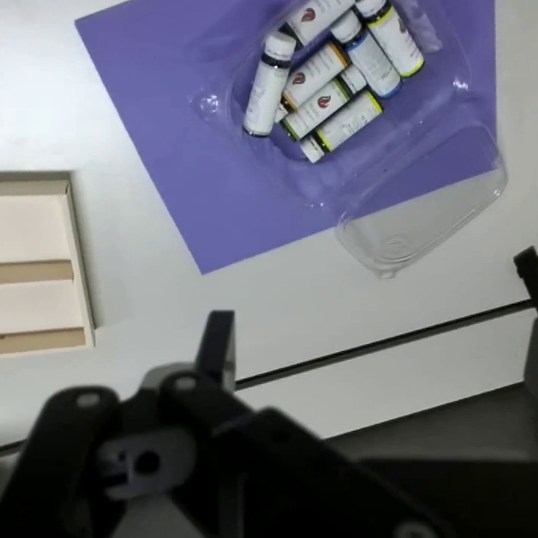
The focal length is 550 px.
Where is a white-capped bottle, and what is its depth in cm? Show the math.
Location: (280, 43)
Edge pixels: (254, 135), (283, 34)
Size in pixels = √((283 - 254)² + (135 - 34)²) = 105 px
Physical size ≈ 7.9 cm
Distance = focal length · physical size / size in pixels = 550 · 7.9 / 105 = 41.4 cm
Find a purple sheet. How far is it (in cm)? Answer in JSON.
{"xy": [240, 215], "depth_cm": 53.7}
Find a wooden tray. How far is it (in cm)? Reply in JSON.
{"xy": [1, 305], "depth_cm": 53.6}
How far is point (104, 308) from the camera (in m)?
0.57
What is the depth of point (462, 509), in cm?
8.5
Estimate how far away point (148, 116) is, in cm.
45.9
